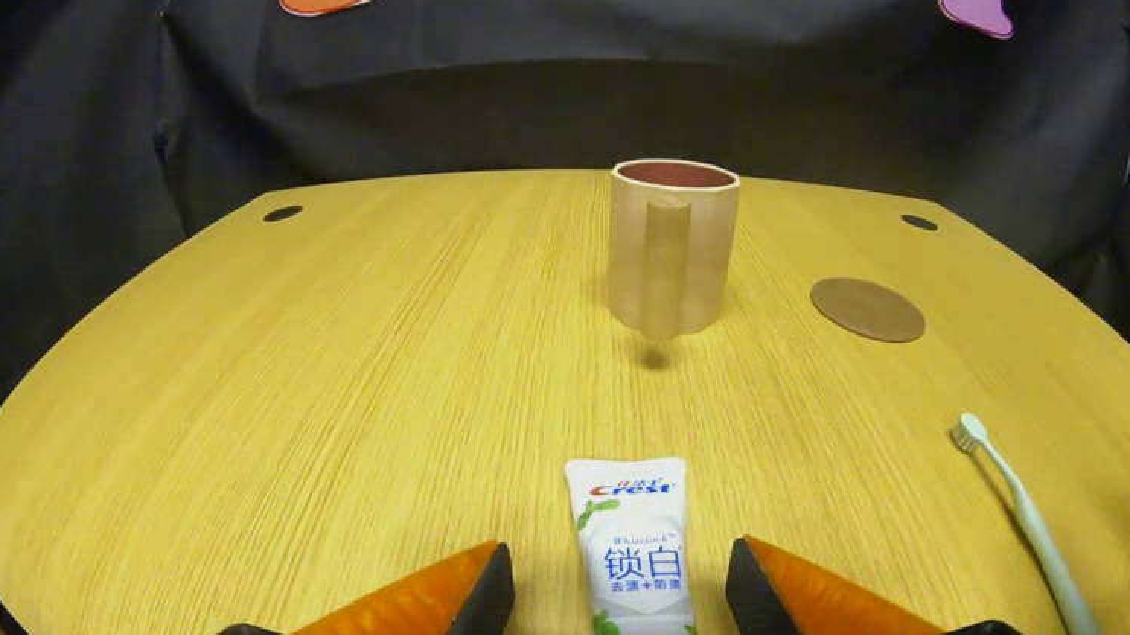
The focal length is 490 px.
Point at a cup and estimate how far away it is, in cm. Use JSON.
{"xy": [673, 197], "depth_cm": 23.3}
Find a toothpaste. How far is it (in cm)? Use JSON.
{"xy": [626, 494], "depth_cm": 18.1}
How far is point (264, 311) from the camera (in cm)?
28.9
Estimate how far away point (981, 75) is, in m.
0.451
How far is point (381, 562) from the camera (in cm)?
15.6
